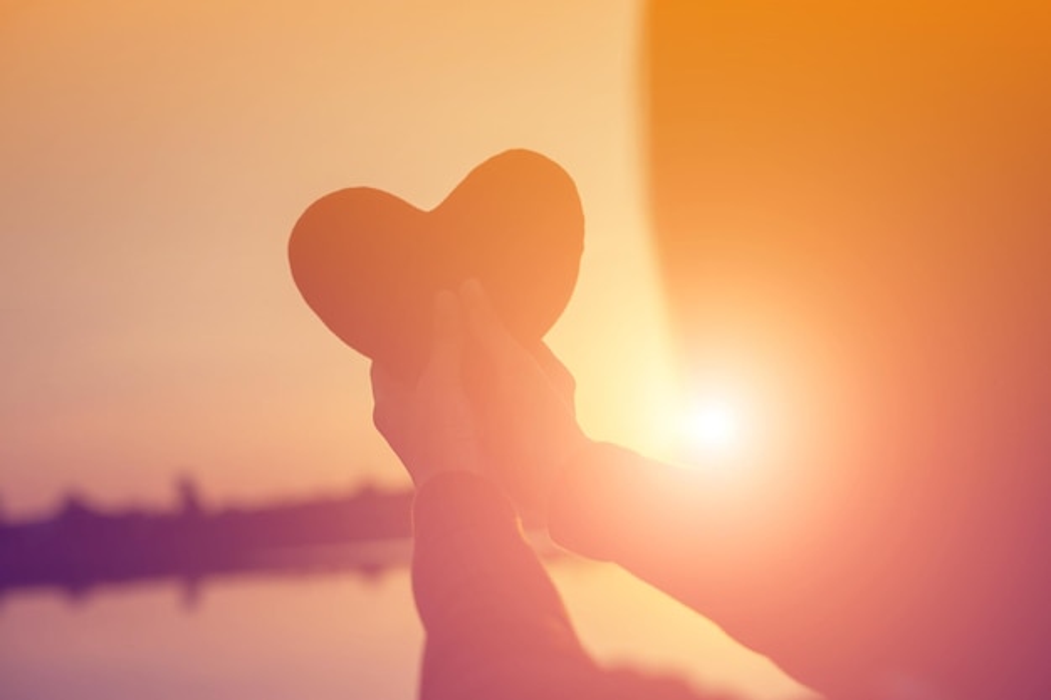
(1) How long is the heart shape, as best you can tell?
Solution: Around 15.5 centimetres.
